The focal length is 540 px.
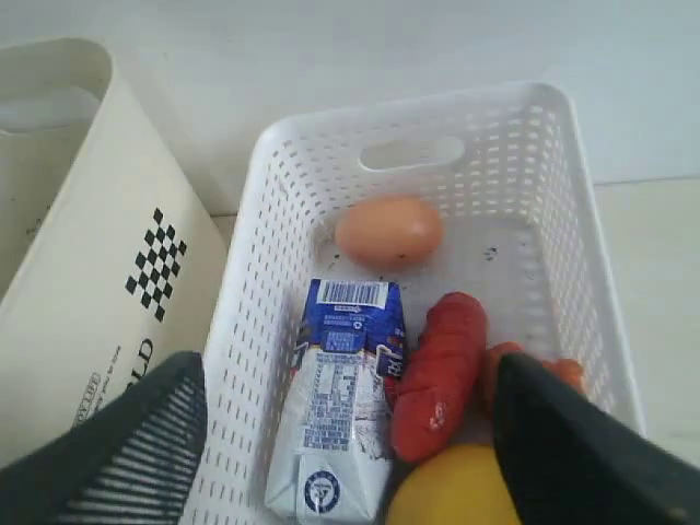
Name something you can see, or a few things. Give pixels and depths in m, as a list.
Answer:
- egg (388,230): 0.279 m

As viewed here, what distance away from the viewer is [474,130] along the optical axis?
10.22 inches

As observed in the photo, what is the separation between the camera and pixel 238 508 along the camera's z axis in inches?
8.36

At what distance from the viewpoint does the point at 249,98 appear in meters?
0.284

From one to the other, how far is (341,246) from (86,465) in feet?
0.754

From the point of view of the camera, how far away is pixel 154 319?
0.827 ft

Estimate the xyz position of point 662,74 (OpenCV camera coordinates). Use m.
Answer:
(0.143, -0.076, 0.248)

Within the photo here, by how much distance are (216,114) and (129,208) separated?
0.282ft

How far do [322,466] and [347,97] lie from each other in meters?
0.175

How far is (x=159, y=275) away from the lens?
256 mm

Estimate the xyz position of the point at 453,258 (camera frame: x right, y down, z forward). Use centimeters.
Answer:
(5.9, 1.0, 30.0)

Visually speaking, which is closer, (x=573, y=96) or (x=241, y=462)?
(x=241, y=462)

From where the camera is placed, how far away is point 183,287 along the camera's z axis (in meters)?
0.277

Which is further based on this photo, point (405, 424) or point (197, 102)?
point (197, 102)

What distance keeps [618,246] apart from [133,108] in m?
0.253

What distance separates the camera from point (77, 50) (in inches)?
10.13

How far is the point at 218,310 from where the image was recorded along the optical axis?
0.215 metres

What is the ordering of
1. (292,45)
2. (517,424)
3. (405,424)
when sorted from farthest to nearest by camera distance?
(292,45), (405,424), (517,424)
